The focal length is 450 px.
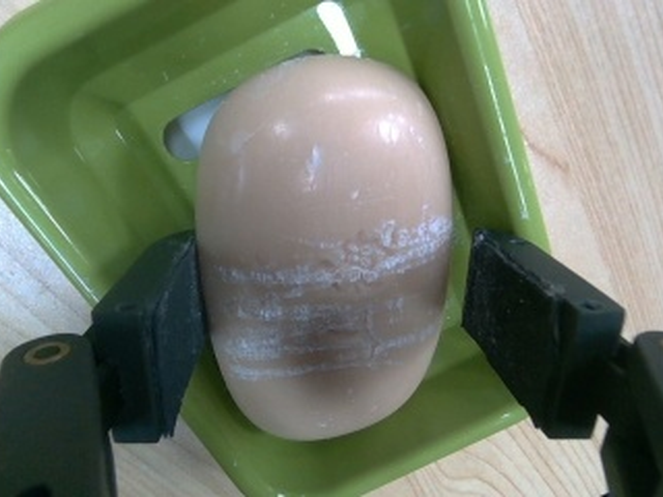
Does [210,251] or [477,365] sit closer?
[210,251]

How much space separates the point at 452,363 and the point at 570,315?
0.163ft

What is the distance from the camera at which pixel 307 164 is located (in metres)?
0.071

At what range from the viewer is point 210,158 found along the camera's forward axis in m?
0.077

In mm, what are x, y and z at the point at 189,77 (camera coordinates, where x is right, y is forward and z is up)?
(-33, 104, 40)

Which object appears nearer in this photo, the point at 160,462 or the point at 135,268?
the point at 135,268

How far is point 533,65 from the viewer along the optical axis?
11.9 cm

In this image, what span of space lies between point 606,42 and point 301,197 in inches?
3.94

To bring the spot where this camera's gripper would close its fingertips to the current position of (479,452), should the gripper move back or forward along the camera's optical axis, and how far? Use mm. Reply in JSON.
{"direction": "forward", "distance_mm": 63}

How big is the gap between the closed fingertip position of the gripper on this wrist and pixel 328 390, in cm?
3.5

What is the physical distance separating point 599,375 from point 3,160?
10.4 centimetres

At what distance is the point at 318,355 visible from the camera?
3.25 inches

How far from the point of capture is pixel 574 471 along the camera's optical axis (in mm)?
189

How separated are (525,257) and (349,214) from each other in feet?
0.115

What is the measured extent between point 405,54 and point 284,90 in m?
0.047

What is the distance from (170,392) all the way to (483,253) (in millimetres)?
63

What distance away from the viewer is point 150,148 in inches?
4.24

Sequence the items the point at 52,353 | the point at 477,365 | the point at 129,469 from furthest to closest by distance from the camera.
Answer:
the point at 129,469
the point at 477,365
the point at 52,353

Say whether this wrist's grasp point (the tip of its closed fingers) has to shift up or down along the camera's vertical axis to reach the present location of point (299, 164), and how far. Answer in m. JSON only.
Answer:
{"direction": "up", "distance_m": 0.020}

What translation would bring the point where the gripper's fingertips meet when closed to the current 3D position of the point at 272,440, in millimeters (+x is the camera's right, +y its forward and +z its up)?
(-19, 4, -43)

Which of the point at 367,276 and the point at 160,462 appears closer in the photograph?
the point at 367,276

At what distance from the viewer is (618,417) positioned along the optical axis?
0.228 ft

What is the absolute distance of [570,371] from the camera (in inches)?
2.85

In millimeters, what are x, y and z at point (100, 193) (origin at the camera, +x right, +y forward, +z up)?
(-52, 99, 12)

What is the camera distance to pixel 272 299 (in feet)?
0.259

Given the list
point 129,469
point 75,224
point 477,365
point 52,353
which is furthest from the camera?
point 129,469

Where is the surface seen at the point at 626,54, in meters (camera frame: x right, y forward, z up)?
(0.078, 0.121, 0.051)
